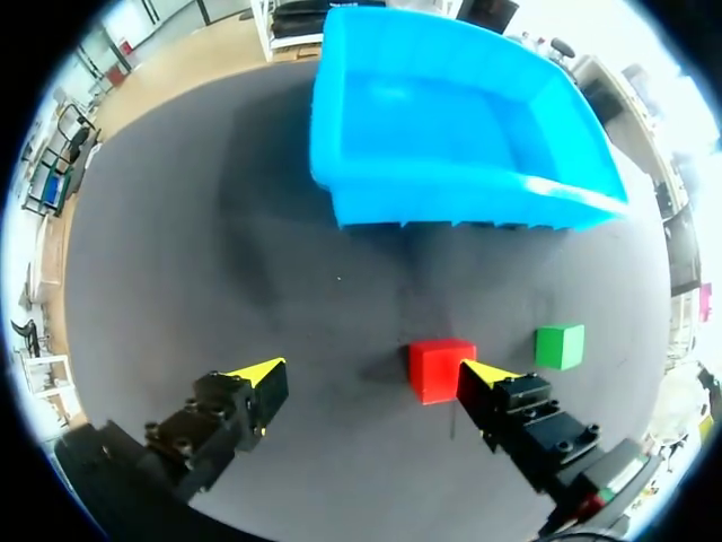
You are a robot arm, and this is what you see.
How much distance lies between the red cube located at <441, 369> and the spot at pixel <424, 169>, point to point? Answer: 9.2 centimetres.
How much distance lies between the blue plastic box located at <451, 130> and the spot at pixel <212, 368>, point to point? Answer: 24.3 centimetres.
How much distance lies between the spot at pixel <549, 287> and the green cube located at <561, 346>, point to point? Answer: 5.0 centimetres.
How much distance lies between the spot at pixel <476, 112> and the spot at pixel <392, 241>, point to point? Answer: 14.8 centimetres.
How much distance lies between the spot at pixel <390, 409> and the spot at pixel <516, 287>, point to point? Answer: 11.8 centimetres.
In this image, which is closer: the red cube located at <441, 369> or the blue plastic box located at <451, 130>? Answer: The red cube.
